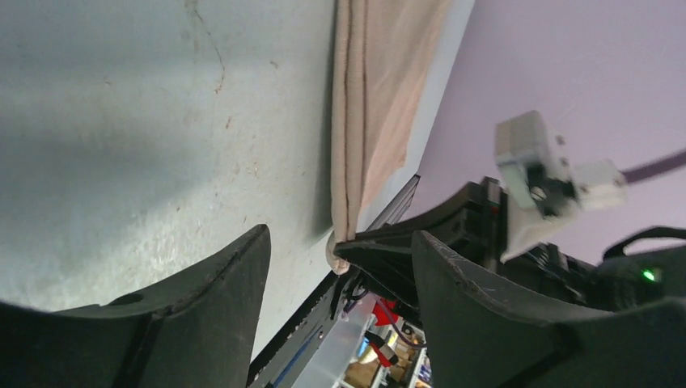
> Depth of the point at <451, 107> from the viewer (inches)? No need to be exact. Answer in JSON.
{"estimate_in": 28}
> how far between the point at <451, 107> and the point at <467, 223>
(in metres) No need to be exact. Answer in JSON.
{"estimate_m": 0.55}
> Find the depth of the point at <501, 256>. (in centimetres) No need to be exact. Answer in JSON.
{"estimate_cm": 21}
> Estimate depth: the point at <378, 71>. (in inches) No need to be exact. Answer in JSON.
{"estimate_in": 11}
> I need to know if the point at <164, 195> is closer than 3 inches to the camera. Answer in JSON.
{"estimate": false}
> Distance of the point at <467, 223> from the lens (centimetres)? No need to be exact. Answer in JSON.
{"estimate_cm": 21}
